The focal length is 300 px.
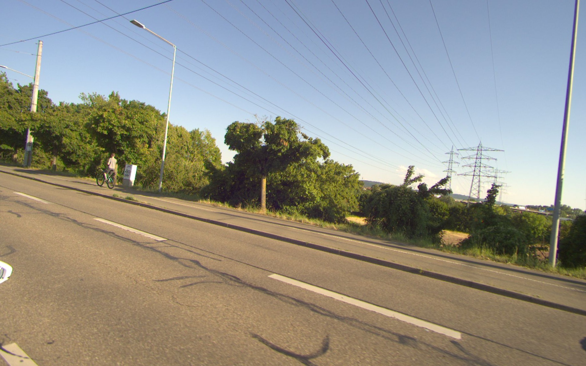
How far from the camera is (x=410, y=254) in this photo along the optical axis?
8511mm

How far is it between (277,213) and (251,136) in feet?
13.7

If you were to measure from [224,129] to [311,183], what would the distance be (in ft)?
17.0

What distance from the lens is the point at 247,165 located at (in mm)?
15390

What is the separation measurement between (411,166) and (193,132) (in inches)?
1830

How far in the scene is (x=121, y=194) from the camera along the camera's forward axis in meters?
15.0

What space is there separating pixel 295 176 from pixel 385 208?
511 centimetres

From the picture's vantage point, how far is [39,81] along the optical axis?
93.0 ft

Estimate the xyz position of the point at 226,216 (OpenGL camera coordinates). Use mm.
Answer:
(-2681, -941, -11845)

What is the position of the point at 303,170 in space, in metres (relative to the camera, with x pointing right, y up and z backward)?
(0.46, 0.95, -14.57)

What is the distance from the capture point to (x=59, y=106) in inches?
2176

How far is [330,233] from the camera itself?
34.2 ft

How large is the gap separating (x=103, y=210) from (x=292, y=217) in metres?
6.87

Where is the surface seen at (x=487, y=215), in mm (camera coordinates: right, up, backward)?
(8411, -1035, -13129)

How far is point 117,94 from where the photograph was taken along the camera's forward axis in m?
51.4

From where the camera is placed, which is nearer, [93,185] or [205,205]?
[205,205]

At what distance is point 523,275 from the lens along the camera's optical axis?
7559 millimetres

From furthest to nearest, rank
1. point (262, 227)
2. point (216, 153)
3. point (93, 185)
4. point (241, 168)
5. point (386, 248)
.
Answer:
point (216, 153) → point (93, 185) → point (241, 168) → point (262, 227) → point (386, 248)

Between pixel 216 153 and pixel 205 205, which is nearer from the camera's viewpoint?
pixel 205 205

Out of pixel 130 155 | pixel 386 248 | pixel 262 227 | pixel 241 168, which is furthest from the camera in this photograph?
pixel 130 155

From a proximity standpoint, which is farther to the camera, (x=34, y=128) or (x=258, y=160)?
(x=34, y=128)

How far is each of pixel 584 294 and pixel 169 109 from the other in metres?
18.7

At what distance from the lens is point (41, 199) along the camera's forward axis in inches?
426
